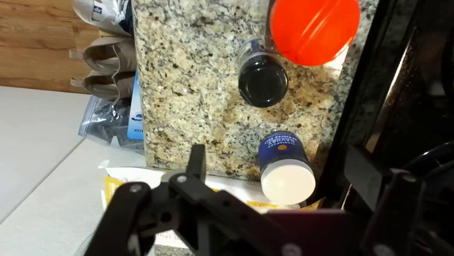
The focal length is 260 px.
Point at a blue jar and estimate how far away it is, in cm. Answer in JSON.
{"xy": [283, 161], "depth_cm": 31.3}
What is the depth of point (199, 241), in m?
0.100
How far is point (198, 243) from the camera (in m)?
0.102
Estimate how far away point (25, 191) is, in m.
0.710
